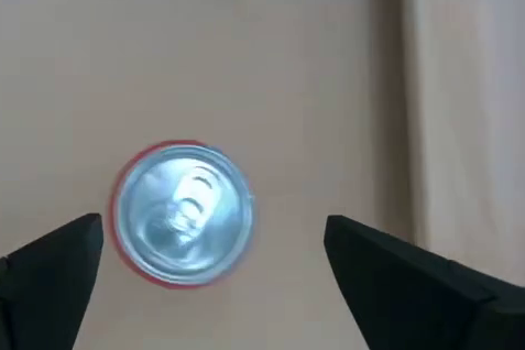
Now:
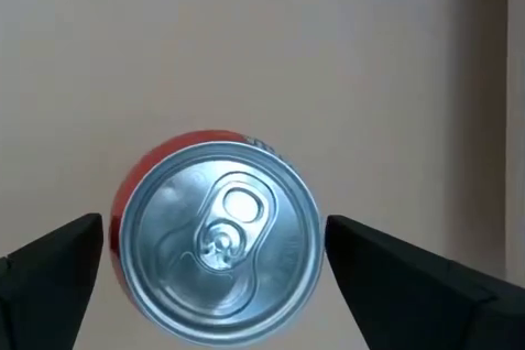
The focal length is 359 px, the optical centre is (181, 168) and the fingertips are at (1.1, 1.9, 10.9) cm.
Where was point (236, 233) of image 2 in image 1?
[197, 209]
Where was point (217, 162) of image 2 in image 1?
[183, 159]
